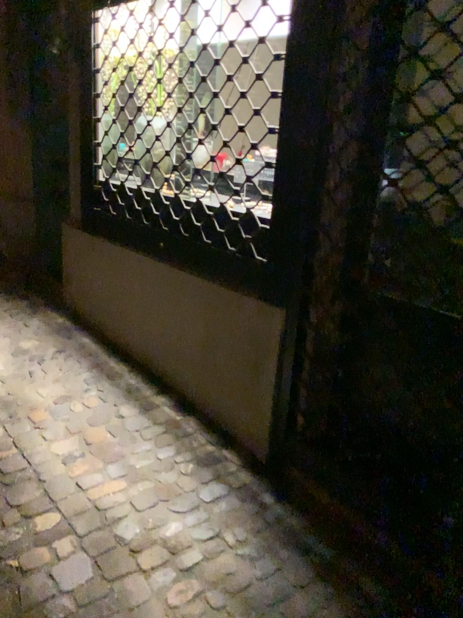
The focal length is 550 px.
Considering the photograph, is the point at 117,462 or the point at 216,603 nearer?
the point at 216,603

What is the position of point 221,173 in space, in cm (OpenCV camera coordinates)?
(-4, -55, 223)

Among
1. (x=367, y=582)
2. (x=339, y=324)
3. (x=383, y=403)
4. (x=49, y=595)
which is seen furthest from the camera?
(x=339, y=324)

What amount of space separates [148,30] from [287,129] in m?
1.02

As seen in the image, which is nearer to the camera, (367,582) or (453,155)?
(453,155)

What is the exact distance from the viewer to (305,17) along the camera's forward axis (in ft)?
5.70

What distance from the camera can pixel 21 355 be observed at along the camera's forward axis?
9.39 feet

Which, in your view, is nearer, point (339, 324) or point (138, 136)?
point (339, 324)

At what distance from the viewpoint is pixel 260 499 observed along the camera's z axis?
6.61 ft

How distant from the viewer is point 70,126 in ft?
10.5

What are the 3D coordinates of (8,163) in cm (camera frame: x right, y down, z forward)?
(-175, -114, 428)

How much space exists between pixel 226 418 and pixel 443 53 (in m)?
1.59

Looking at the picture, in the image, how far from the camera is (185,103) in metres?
2.35

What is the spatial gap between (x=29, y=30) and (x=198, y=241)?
2592 millimetres

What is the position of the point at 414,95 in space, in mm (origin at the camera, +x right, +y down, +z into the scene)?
(513, -599, 1529)

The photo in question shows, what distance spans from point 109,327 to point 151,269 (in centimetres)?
59

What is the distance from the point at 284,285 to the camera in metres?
2.03

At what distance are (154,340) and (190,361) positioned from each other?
315 millimetres

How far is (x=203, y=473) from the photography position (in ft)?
6.95

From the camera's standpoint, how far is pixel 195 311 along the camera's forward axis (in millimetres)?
2468

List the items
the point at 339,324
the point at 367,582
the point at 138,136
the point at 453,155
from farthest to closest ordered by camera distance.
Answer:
the point at 138,136
the point at 339,324
the point at 367,582
the point at 453,155

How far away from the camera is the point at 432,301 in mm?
1629

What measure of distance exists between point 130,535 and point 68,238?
2.12 m
